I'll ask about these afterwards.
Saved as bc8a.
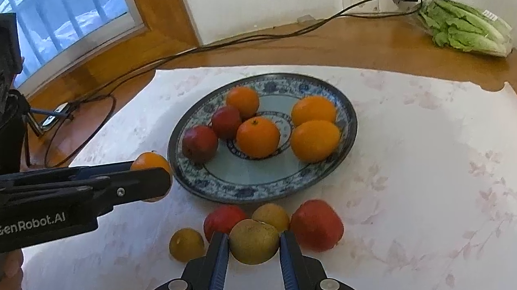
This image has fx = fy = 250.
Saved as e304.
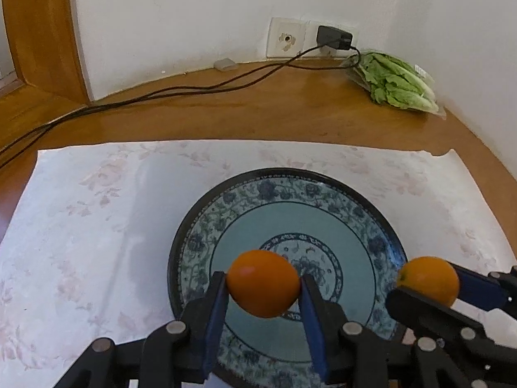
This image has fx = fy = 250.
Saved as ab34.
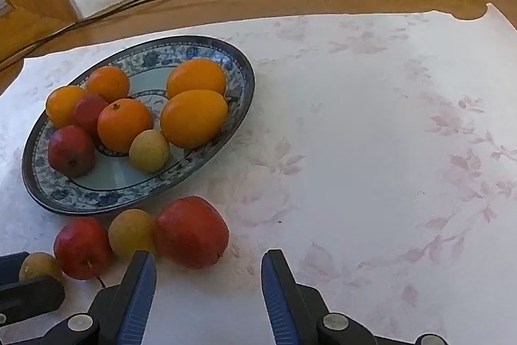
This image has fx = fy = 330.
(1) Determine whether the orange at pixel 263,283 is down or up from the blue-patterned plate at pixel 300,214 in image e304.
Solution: down
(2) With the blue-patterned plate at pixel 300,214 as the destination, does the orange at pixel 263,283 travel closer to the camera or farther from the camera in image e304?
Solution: farther
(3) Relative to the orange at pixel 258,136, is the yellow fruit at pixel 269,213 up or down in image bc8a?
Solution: down
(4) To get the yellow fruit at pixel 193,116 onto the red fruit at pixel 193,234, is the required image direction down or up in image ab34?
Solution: down
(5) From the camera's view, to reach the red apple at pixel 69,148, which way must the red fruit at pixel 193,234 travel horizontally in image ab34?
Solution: left
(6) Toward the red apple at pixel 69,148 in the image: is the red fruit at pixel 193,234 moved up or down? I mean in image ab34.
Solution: up
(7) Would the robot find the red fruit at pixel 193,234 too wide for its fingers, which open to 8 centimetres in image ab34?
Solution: no
